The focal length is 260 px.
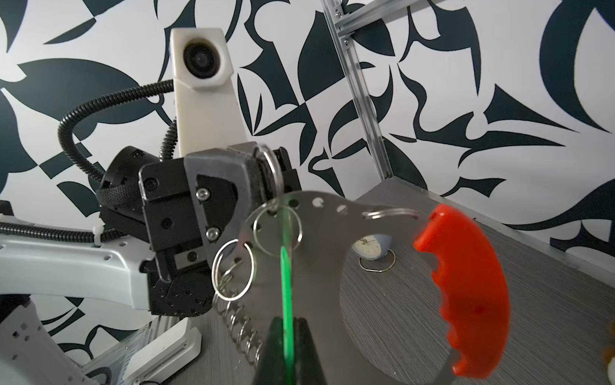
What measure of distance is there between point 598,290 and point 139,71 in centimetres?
84.6

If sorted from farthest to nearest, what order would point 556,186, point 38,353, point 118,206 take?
1. point 556,186
2. point 38,353
3. point 118,206

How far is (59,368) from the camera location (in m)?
0.337

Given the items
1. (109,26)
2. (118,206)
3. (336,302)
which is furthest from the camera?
(109,26)

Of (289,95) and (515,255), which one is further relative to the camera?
(289,95)

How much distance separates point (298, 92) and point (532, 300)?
0.587 metres

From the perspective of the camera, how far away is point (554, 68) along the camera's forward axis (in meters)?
0.328

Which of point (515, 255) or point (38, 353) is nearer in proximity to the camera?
point (38, 353)

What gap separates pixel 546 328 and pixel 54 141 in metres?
0.898

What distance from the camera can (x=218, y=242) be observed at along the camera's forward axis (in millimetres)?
133

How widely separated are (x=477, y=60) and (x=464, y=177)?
0.228 metres

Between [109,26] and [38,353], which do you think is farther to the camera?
[109,26]

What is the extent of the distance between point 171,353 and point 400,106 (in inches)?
28.25

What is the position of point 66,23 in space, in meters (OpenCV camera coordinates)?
(-0.466, -0.307, 0.462)

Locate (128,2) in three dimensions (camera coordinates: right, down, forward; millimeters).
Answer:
(-360, -358, 486)

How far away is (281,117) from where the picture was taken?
66.8 centimetres

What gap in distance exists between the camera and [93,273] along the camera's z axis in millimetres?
245

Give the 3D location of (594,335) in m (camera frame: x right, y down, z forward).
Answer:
(0.342, 0.158, 0.331)

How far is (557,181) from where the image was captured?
0.396 m

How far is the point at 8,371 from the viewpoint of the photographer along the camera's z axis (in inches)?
11.46

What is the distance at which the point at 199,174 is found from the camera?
0.139 m

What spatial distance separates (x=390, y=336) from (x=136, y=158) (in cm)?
42.4

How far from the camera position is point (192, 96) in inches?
6.36
